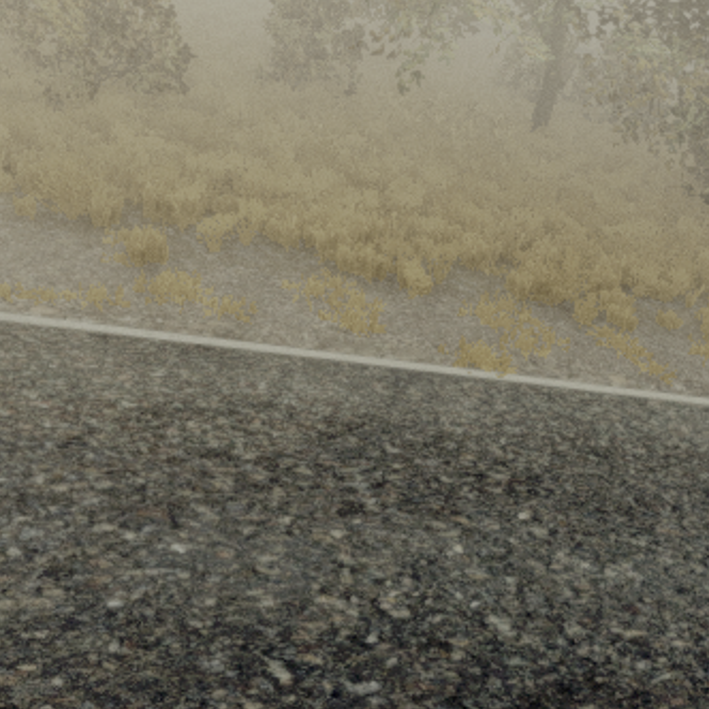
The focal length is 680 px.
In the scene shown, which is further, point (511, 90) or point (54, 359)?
point (511, 90)

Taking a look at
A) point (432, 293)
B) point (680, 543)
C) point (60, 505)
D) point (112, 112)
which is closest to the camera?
point (60, 505)

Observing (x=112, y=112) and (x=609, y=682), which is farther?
(x=112, y=112)

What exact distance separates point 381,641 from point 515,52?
834 inches

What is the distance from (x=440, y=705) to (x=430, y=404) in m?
2.93

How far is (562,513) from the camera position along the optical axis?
196 inches

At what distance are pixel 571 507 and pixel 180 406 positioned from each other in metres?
3.13

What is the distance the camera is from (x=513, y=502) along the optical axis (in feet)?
16.4

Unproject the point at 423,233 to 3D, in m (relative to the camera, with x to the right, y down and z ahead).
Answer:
(1.09, -1.81, 10.32)

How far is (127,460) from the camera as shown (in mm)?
4896

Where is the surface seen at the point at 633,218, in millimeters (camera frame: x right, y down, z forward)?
(5287, -2553, 12433)

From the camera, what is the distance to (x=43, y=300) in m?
6.97

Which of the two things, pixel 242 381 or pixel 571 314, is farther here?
pixel 571 314

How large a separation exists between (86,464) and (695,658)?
4121 millimetres

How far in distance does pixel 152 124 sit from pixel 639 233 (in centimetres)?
866

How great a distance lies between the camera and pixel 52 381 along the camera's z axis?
5613mm

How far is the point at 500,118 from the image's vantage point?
52.7ft

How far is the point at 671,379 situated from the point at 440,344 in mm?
2839

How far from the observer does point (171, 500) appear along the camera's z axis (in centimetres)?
459

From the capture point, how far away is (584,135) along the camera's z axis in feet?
59.8

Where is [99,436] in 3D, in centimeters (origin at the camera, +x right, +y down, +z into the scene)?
(-177, 59, 508)

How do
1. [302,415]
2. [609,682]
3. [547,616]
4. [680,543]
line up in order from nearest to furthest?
[609,682] → [547,616] → [680,543] → [302,415]

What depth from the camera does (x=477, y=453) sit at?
551 centimetres
